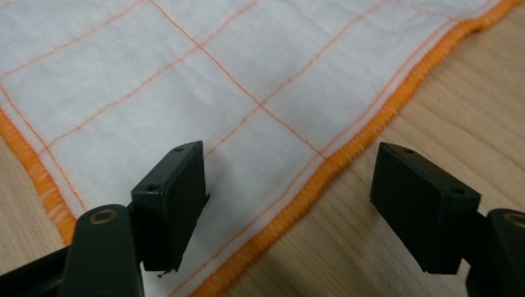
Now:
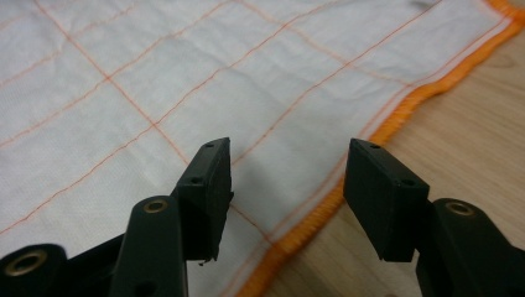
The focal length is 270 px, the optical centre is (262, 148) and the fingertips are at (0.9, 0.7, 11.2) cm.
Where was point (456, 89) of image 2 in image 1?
[494, 28]
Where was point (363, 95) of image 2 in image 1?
[407, 27]
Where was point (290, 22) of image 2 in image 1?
out of view
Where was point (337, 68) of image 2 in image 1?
[380, 1]
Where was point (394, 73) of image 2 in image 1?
[437, 7]
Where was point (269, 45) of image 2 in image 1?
out of view
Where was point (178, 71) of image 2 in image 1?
out of view
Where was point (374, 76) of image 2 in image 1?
[417, 9]
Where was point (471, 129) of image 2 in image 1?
[504, 66]
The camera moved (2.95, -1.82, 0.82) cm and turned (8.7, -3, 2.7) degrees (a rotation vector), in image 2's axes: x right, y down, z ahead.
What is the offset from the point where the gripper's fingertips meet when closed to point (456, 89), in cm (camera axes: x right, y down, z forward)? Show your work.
In image 1: (494, 28)
Lens distortion: small
With the camera's turn undone = (494, 28) rotated by (-8.7, 3, -2.7) degrees = (500, 59)
Parallax in x = 500 − 456 = 44 px
Pixels from centre = 500 − 262 = 238 px
Depth = (focal length × move right − pixels from centre × move ahead) ÷ parallax = (270 × 2.95 − 238 × 0.82) ÷ 44 = (796.5 − 195.16) ÷ 44 = 601.34 ÷ 44 = 13.7 cm
Right of the camera ≈ 10.0 cm
Down from the camera ≈ -3.0 cm
Offset = (right, down, depth) − fingertips = (10.0, -3.0, 13.7) − (0.9, 0.7, 11.2) = (9.1, -3.7, 2.5) cm
Would closing now pinch that exact spot? no
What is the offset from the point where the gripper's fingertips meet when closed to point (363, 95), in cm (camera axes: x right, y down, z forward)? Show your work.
In image 1: (407, 27)
Lens distortion: small
With the camera's turn undone = (407, 27) rotated by (-8.7, 3, -2.7) degrees = (412, 64)
Parallax in x = 412 − 363 = 49 px
Pixels from centre = 412 − 262 = 150 px
Depth = (focal length × move right − pixels from centre × move ahead) ÷ parallax = (270 × 2.95 − 150 × 0.82) ÷ 49 = (796.5 − 123) ÷ 49 = 673.5 ÷ 49 = 13.7 cm
Right of the camera = (x − centre x) × depth ÷ focal length = (363 − 262) × 13.7 ÷ 270 = 5.1 cm
Down from the camera = (y − centre y) × depth ÷ focal length = (95 − 148) × 13.7 ÷ 270 = -2.7 cm
Offset = (right, down, depth) − fingertips = (5.1, -2.7, 13.7) − (0.9, 0.7, 11.2) = (4.2, -3.4, 2.5) cm
Would closing now pinch that exact spot? no
